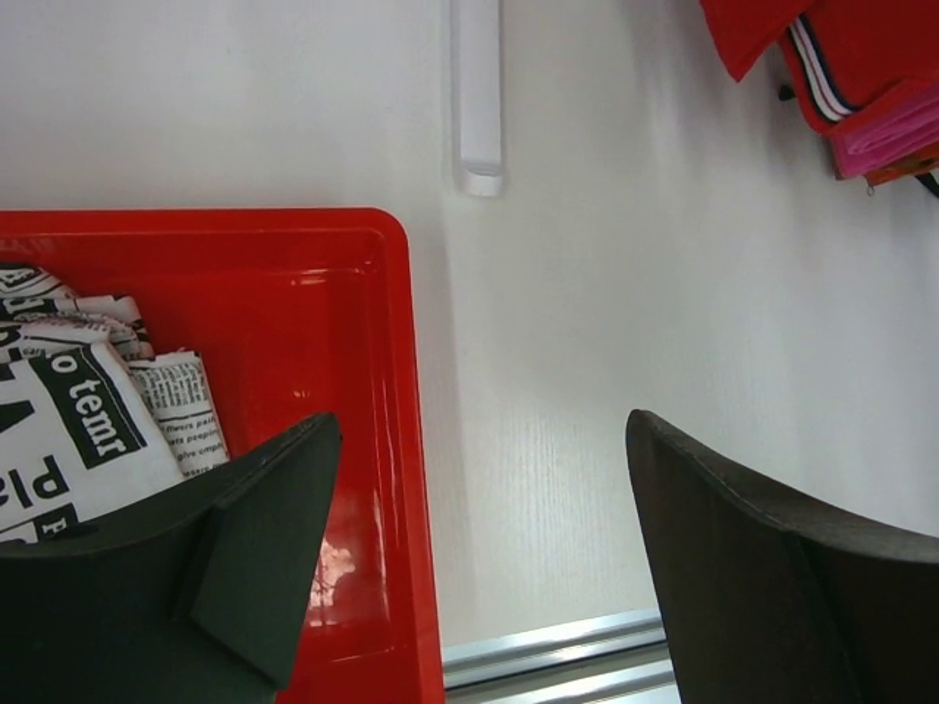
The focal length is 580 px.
Question: The cloth near [907, 128] is how far from the camera?
Answer: Approx. 0.356 m.

Question: Does the end effector need a leftward or rightward shift to align with the cloth near [907, 128]?
Answer: Right.

